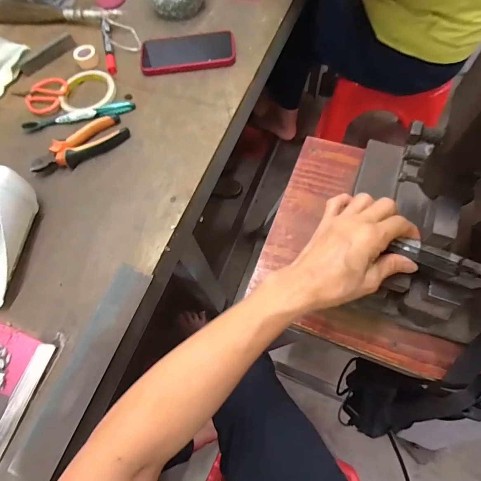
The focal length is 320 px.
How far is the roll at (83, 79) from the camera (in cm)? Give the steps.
Opposite edges: (59, 98), (116, 89)
Real span parallel to the image plane ≈ 9.9 cm
Span in pixels = √((116 − 59)² + (98 − 89)²) = 58 px
Depth = focal length × real span ÷ span in pixels = 320 × 9.9 ÷ 58 = 54.6 cm
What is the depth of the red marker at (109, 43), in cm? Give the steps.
Opposite edges: (104, 18), (112, 75)
Real span parallel to the image plane ≈ 10.3 cm
Span in pixels = √((112 − 104)² + (75 − 18)²) = 58 px
Depth = focal length × real span ÷ span in pixels = 320 × 10.3 ÷ 58 = 56.8 cm
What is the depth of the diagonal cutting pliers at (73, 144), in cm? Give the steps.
Opposite edges: (34, 172), (124, 127)
Real span parallel to the image plane ≈ 15.5 cm
Span in pixels = √((124 − 34)² + (172 − 127)²) = 101 px
Depth = focal length × real span ÷ span in pixels = 320 × 15.5 ÷ 101 = 49.1 cm
